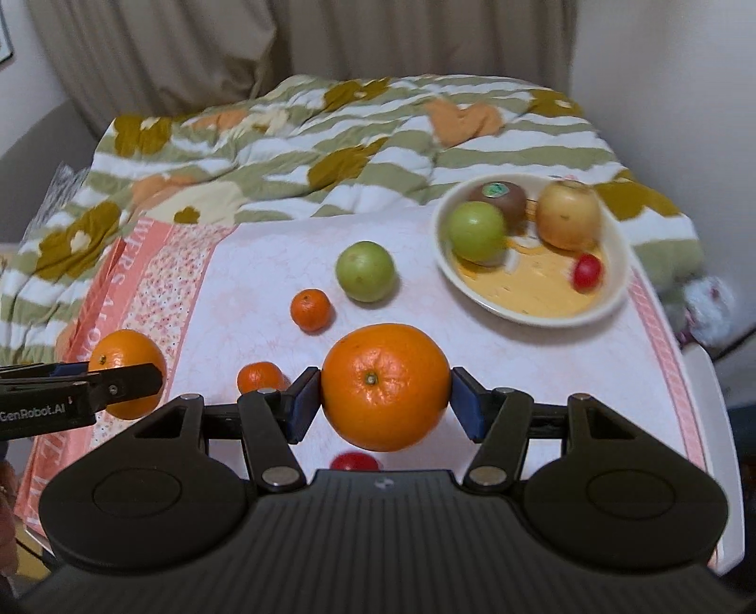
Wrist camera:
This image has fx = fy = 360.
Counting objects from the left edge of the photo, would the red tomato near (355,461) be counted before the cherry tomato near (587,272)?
Yes

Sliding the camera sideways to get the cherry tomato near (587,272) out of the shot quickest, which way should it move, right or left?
Left

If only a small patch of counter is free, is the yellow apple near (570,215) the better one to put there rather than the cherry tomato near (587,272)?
No

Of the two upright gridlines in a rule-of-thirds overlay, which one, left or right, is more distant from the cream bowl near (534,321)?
Left

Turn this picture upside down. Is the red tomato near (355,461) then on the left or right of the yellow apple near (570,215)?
Right

